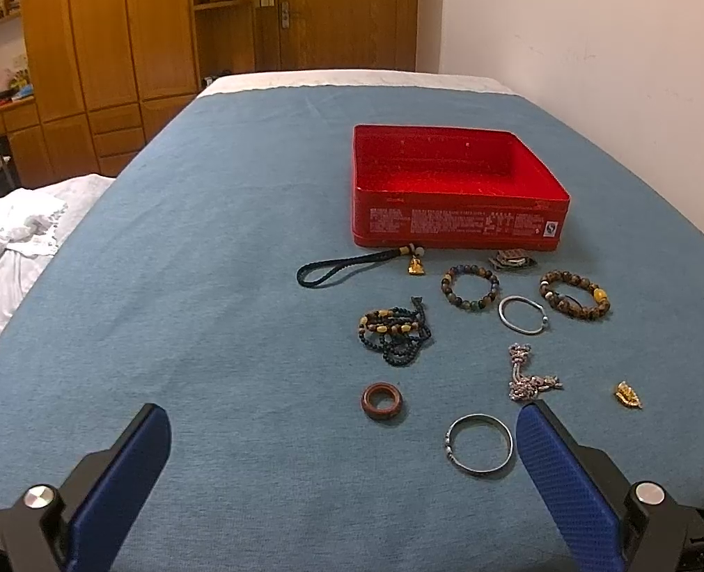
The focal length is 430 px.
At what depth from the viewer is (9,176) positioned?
181.4 cm

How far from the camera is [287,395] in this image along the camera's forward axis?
0.309 m

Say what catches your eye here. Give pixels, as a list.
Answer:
- reddish-brown ring [383,401]
- plain silver bangle [479,445]

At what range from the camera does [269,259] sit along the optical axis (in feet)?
1.457

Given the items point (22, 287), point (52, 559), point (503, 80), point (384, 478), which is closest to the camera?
point (52, 559)

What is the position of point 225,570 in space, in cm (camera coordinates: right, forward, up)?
(-7.4, 20.5, -17.0)

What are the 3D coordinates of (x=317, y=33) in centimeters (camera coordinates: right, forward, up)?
(-21.9, 246.7, 167.3)

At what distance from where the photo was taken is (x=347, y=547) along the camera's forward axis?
0.221 meters

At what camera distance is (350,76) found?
4.128 ft

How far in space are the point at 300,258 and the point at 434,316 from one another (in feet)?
0.516

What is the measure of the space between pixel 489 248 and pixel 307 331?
235mm

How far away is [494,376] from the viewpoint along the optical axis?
1.054ft

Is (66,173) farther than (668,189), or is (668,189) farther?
(66,173)

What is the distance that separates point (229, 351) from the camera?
1.123ft

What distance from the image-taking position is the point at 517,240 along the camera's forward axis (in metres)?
0.459

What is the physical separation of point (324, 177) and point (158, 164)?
31.0cm

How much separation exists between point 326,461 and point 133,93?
247.8 centimetres

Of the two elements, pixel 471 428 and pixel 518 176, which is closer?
pixel 471 428
